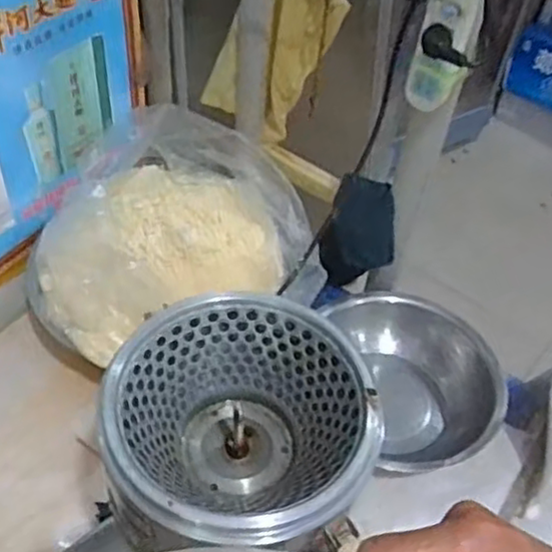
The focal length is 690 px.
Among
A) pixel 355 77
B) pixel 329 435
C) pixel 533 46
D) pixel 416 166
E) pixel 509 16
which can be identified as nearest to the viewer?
pixel 329 435

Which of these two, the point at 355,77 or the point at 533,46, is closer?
the point at 355,77

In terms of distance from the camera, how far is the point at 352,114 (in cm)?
153.4

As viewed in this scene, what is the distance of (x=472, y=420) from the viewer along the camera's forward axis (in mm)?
1045

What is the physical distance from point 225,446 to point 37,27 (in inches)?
26.03

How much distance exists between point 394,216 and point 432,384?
0.873 ft

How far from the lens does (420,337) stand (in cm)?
107.8

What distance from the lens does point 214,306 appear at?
2.158 ft

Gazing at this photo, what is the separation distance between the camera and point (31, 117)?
3.366 ft

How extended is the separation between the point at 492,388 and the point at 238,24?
680mm

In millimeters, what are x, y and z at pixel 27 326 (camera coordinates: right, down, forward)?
(-408, 82, 1113)

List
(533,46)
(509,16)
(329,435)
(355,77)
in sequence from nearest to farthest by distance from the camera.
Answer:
1. (329,435)
2. (355,77)
3. (509,16)
4. (533,46)

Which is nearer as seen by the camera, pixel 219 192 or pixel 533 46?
pixel 219 192

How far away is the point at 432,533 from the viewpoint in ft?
0.959

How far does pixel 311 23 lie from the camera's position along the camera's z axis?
1077mm

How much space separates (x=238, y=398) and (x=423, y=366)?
0.487 m

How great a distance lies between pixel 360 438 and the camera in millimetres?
574

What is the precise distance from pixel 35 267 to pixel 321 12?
57.8 cm

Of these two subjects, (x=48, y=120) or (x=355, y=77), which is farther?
(x=355, y=77)

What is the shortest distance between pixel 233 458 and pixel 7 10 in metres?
0.660

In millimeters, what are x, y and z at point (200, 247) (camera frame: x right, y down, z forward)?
(-111, -41, 1023)

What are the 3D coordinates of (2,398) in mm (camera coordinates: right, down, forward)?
(-423, 189, 1042)

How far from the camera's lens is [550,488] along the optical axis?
3.383 ft
